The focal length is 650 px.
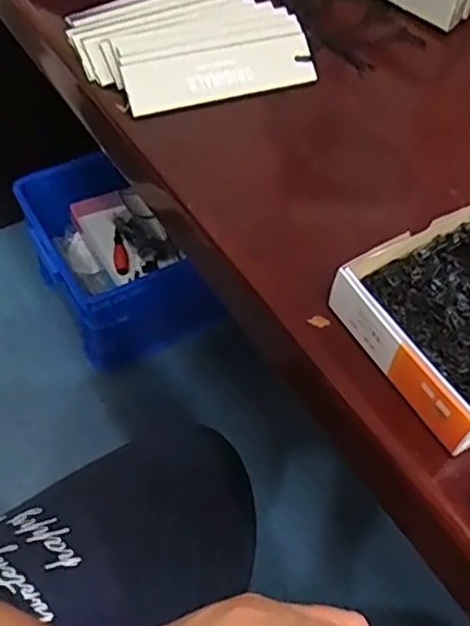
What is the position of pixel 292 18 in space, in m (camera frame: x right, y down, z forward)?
(0.039, -0.201, 0.455)

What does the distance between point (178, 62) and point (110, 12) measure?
0.071m

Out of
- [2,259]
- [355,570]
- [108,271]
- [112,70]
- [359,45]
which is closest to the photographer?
[112,70]

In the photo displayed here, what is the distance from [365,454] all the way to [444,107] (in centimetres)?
58.9

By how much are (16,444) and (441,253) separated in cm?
91.5

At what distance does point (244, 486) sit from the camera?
0.558 m

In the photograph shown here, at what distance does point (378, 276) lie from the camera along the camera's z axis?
1.080ft

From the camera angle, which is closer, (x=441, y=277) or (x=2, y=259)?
(x=441, y=277)

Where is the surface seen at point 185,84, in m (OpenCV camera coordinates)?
(-0.031, -0.144, 0.418)

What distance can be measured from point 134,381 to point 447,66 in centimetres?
76.9

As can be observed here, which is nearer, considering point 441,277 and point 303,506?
point 441,277

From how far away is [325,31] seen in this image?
48.5 cm

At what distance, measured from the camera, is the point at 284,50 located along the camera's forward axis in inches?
17.32

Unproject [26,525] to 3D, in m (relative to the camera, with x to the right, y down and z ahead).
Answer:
(-0.153, 0.156, 0.474)

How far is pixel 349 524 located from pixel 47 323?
622 millimetres

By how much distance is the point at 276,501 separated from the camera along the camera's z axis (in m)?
1.046

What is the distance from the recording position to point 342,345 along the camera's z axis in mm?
326

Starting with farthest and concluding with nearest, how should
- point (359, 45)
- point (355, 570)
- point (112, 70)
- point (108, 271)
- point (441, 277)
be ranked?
point (108, 271), point (355, 570), point (359, 45), point (112, 70), point (441, 277)

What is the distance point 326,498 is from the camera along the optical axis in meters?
1.020

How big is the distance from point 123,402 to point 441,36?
80.7 centimetres

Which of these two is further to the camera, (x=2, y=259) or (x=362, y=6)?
(x=2, y=259)

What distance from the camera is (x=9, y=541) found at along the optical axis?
466 mm

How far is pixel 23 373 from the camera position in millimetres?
1133
